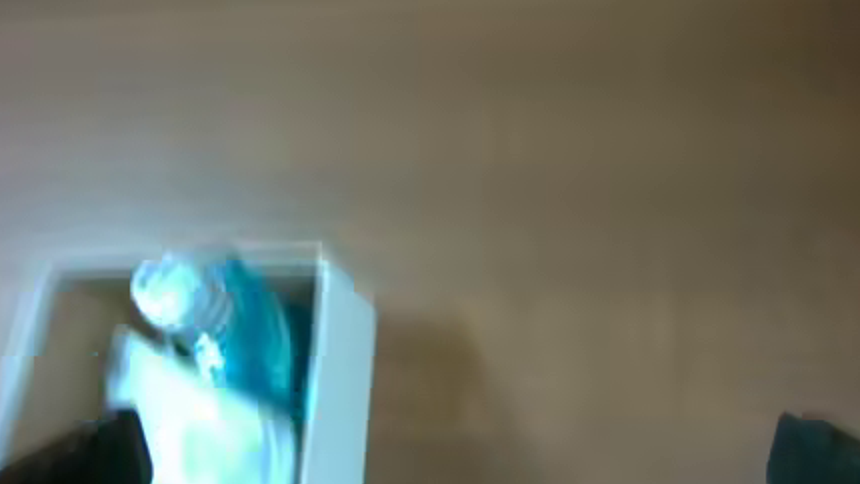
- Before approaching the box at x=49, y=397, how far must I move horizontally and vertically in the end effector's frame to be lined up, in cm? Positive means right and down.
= -26.3, 20.0
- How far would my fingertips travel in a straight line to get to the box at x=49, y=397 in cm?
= 40.5
